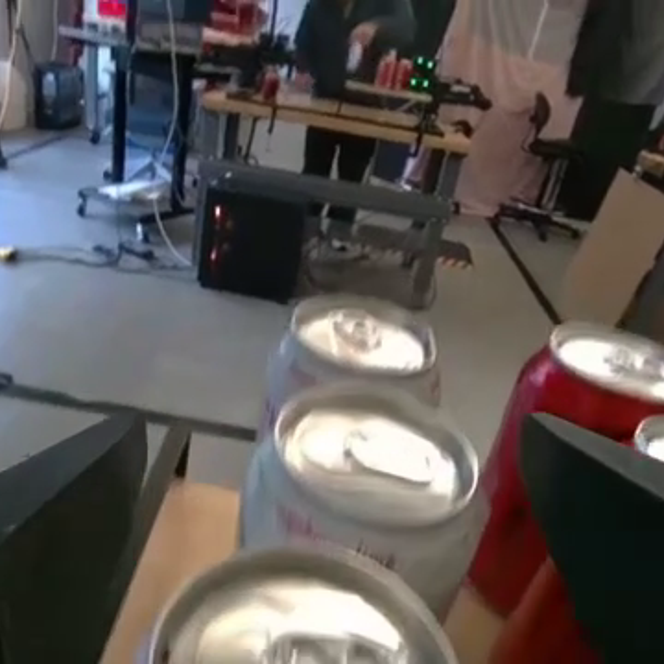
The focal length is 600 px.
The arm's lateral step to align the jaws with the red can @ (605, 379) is 0.106 m right.
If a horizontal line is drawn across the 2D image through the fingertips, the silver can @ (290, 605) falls below it.
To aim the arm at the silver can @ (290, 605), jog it 0.009 m left and 0.036 m down.
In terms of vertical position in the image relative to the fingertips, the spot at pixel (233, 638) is further down.
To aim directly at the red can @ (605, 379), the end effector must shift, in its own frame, down.
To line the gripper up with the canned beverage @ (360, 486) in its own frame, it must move 0.031 m down.
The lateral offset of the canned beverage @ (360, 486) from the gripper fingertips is 0.009 m right.
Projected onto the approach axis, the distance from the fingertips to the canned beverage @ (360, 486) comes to 0.031 m.
